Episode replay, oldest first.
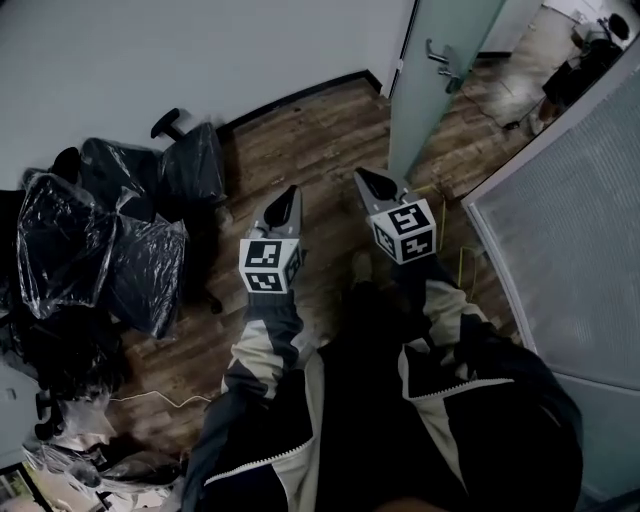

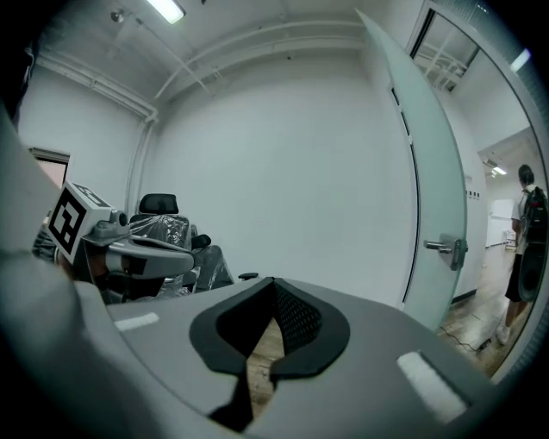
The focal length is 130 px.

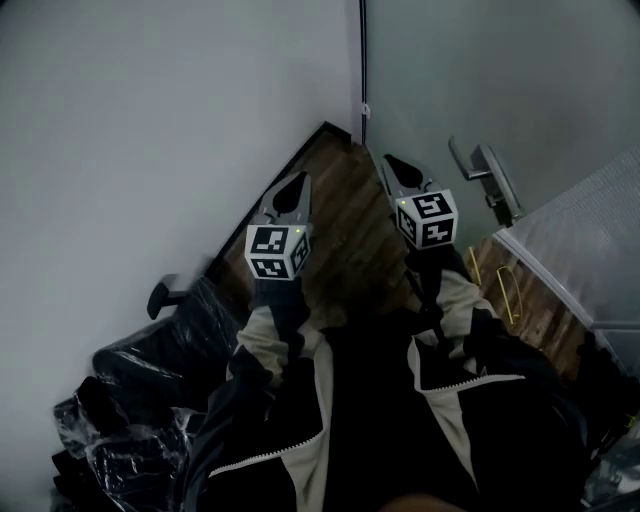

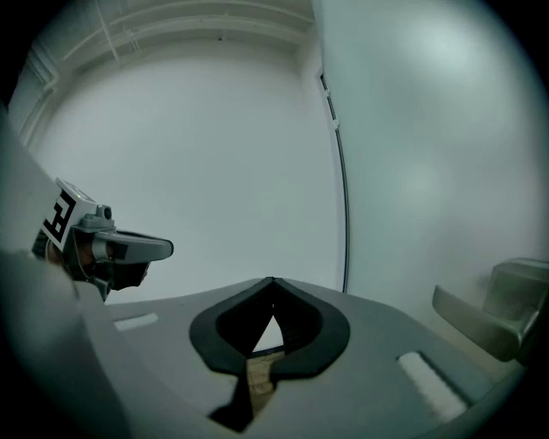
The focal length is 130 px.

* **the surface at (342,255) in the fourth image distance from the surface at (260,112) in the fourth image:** 1.05 metres.
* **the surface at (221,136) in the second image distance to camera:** 1.31 metres.
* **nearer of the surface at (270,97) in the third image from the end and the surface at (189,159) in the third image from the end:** The surface at (270,97) in the third image from the end.
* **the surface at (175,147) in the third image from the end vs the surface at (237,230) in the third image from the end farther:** The surface at (175,147) in the third image from the end.
